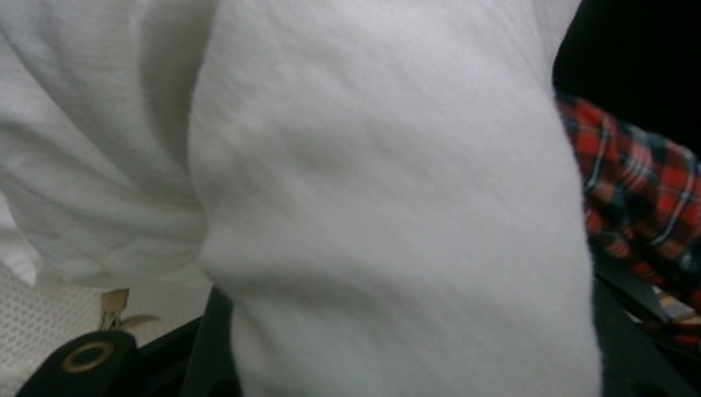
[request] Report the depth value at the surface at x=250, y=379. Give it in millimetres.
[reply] 64 mm from the camera.
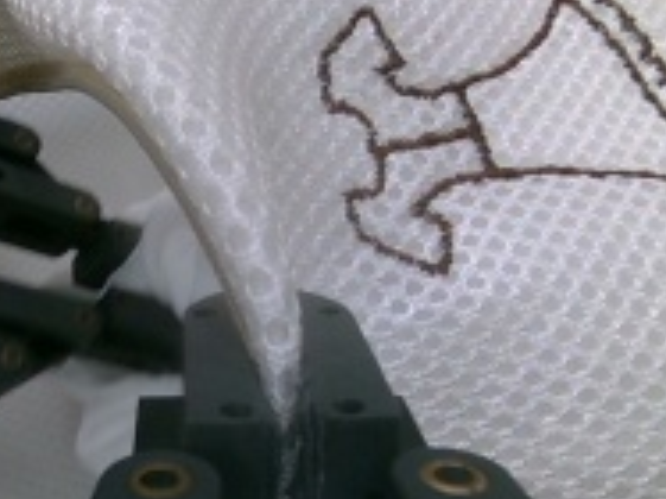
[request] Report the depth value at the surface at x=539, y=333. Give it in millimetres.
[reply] 160 mm from the camera.
